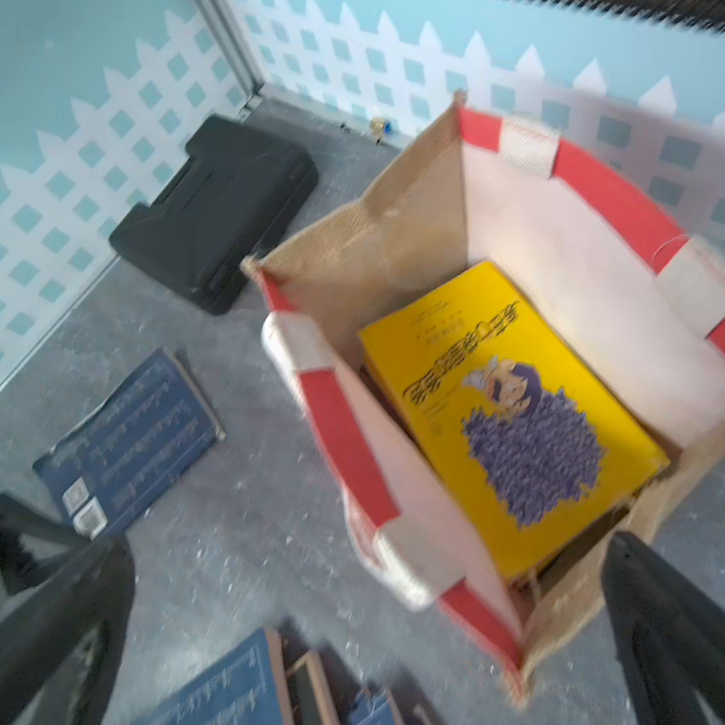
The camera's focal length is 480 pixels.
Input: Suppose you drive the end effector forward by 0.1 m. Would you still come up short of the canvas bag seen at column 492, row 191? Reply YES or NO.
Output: YES
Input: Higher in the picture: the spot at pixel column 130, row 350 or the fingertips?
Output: The spot at pixel column 130, row 350 is higher in the picture.
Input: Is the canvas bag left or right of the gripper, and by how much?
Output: Looks like 0.091 m to the right.
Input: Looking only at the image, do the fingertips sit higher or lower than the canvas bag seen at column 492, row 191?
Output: The fingertips are lower in the image.
